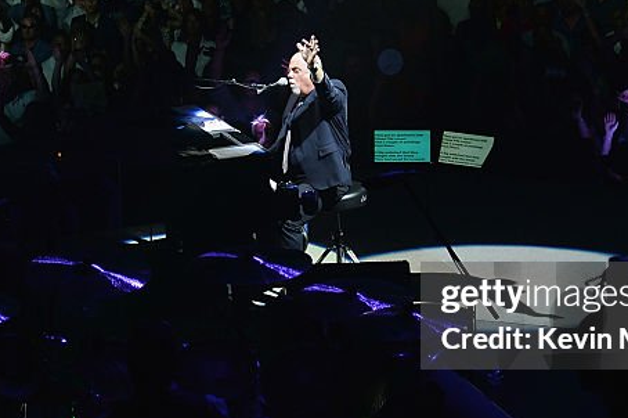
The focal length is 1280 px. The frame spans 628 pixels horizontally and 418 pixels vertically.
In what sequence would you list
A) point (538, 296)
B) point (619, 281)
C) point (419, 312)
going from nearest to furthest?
point (619, 281) → point (419, 312) → point (538, 296)

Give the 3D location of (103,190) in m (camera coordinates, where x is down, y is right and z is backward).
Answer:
(-0.12, -1.34, -8.08)

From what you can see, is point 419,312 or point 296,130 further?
point 296,130

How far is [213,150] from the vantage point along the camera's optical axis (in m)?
8.93

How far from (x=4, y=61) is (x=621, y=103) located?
533cm

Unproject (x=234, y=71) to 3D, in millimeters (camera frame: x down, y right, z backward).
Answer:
(-1285, -743, -11881)

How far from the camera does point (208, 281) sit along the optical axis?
597 cm

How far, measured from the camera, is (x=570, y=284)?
8.62m

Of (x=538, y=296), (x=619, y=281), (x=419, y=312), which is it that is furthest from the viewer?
(x=538, y=296)

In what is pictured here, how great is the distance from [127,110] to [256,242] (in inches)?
105

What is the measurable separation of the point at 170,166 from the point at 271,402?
3.56 metres

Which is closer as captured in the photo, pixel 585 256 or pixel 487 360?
pixel 487 360

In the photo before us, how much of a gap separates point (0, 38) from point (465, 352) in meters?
7.09

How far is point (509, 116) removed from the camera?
11938mm

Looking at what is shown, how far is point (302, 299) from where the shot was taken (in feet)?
18.5

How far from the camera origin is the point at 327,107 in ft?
30.7

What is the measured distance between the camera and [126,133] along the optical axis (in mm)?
8606

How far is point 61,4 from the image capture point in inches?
469

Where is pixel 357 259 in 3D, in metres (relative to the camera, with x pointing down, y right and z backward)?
(0.38, 0.32, -9.61)

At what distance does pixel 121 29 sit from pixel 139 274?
20.0 ft

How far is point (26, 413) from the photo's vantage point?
625cm

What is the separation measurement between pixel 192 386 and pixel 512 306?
9.95 feet

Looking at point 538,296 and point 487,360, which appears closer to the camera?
point 487,360
